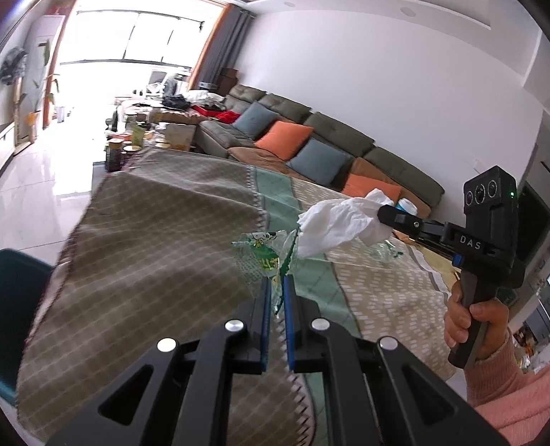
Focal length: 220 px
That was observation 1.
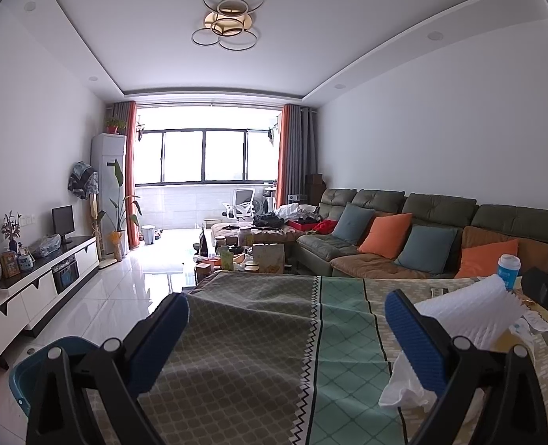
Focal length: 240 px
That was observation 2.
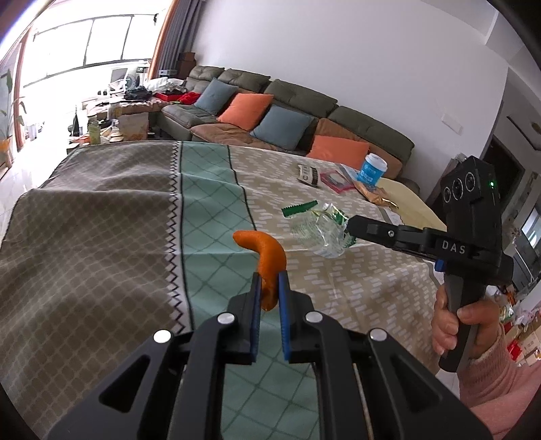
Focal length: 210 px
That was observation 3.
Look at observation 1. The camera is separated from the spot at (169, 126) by 93.1 cm.
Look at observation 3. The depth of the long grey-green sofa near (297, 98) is 153.2 cm.
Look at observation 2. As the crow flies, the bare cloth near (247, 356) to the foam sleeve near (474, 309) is 24.4 cm.
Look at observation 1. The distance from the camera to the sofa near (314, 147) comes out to 169.8 cm.
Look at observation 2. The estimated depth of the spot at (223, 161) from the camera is 483.3 cm.
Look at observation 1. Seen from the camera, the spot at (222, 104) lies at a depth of 251.3 cm.
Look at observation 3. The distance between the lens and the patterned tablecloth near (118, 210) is 17.0 cm.
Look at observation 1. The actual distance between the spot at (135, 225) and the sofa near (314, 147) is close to 168.7 cm.
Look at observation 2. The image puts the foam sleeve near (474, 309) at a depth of 16.4 cm.
